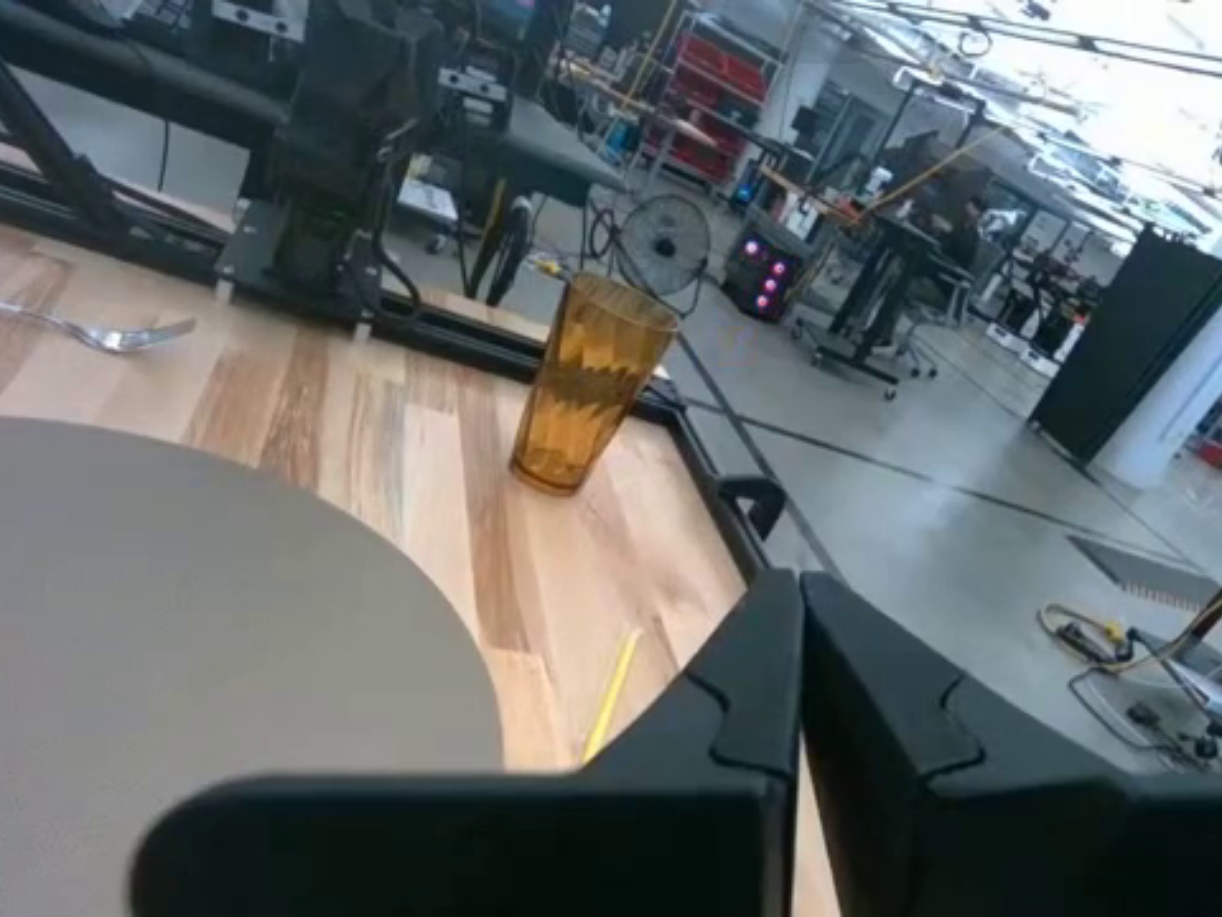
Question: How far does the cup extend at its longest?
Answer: 167 mm

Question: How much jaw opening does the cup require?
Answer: 73 mm

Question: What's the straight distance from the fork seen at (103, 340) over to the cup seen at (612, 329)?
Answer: 330 mm

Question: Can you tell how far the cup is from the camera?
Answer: 581 mm

